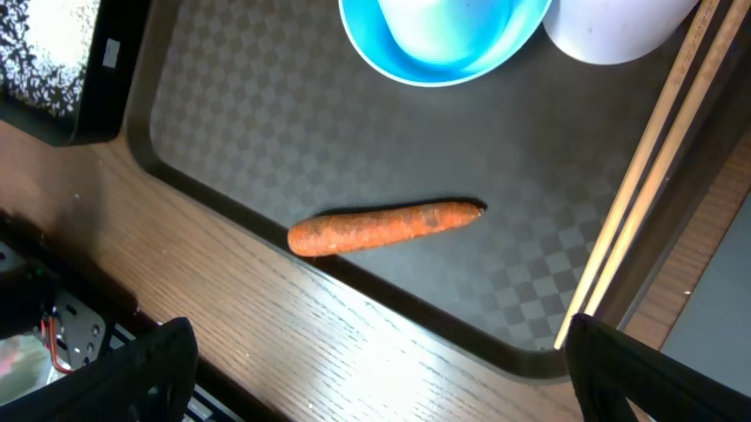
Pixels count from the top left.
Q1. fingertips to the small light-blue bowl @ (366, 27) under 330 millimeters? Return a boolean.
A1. True

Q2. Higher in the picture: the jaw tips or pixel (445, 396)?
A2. The jaw tips

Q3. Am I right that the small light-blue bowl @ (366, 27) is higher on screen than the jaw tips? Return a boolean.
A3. True

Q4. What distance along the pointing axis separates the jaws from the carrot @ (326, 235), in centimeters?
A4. 15.6 centimeters

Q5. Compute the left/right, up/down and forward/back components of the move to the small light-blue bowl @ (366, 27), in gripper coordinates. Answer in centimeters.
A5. 0.4 centimeters to the left / 7.6 centimeters up / 18.1 centimeters forward

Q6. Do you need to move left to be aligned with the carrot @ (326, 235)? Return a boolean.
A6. True

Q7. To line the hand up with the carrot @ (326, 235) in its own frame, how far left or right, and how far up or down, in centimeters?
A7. 3.2 centimeters to the left / 5.2 centimeters down

